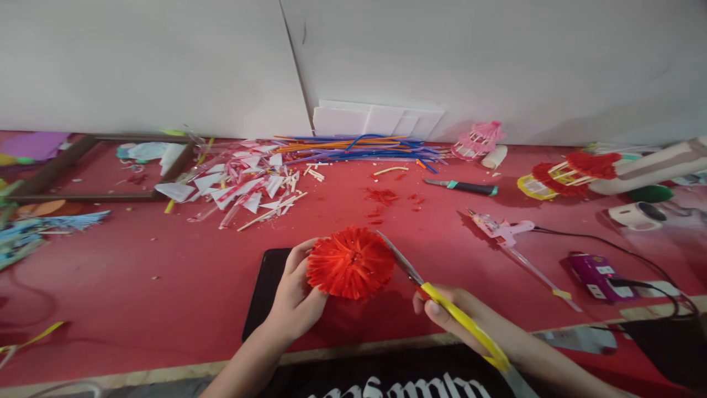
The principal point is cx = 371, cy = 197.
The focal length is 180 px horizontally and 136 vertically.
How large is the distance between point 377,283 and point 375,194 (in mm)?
248

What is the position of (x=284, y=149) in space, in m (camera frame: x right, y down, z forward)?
(-0.212, -0.155, 0.425)

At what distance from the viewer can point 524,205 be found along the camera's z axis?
0.45 m

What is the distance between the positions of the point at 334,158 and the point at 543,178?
504 millimetres

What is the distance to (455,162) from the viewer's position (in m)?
0.50

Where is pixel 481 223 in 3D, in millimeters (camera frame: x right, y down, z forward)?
(233, 72, 373)

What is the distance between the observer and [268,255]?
30.2 centimetres

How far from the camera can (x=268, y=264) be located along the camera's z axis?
0.29 m

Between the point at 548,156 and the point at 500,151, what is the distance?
8.45 inches

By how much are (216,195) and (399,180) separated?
0.39 metres

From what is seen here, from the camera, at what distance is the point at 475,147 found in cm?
45.9

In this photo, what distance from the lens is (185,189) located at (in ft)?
1.18

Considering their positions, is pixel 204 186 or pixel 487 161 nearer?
pixel 204 186

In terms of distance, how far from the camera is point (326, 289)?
19.4 centimetres

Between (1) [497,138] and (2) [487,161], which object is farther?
(2) [487,161]

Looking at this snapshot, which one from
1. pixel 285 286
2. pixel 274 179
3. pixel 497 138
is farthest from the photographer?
pixel 497 138

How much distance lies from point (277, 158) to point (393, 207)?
321 millimetres

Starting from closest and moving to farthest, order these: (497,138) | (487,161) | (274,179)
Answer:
(274,179) → (497,138) → (487,161)

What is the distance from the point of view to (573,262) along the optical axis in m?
0.36

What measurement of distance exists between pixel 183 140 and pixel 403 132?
0.53 meters

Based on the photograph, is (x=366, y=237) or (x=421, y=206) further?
(x=421, y=206)

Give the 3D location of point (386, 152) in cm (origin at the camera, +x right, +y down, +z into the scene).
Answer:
(3.8, -16.1, 47.1)

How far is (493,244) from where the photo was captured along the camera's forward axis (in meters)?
0.37
